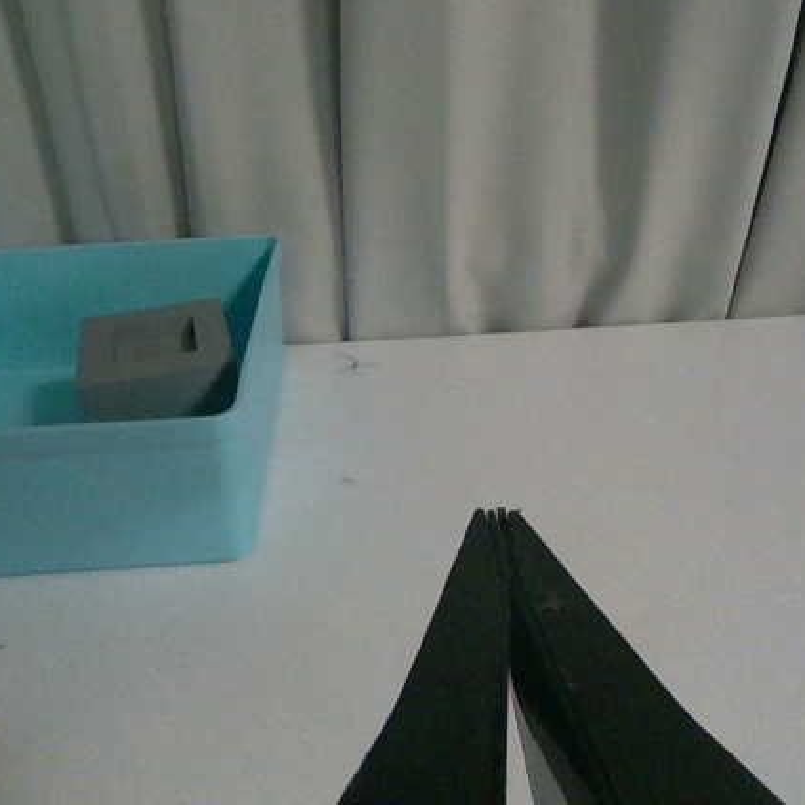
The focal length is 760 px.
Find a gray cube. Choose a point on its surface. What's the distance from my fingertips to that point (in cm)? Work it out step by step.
Where the fingertips would meet: pixel (464, 527), depth ≈ 10.0 cm
Gray cube: pixel (161, 361), depth ≈ 44.5 cm
Ahead = object depth − fingertip depth = 44.5 − 10.0 = 34.5 cm
Right of the fingertips ≈ -15.1 cm
Down from the fingertips ≈ -2.0 cm
Distance = √(ahead² + right² + down²) = √(34.5² + (-15.1)² + (-2.0)²) = 37.7 cm
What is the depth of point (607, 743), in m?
0.06
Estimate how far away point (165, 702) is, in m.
0.35
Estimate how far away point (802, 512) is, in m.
0.45
